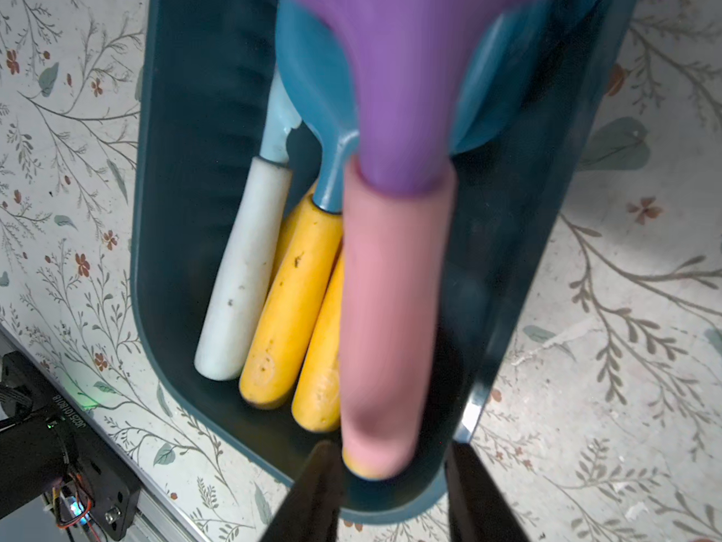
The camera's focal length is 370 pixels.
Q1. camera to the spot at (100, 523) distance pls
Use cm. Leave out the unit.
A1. 37.3

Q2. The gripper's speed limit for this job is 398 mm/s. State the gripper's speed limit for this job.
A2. The gripper's speed limit is 398 mm/s.

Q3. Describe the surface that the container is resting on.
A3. It is a whitish surface with a pattern of leafy branches and small reddish flowers.

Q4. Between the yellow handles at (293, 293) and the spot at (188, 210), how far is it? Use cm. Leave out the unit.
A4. 6.8

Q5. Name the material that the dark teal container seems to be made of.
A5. Probably plastic

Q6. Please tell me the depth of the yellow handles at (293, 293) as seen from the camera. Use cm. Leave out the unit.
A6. 16.6

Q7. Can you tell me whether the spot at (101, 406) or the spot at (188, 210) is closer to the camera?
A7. spot at (188, 210)

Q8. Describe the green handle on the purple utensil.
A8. The handle on the purple utensil is pink, not green.

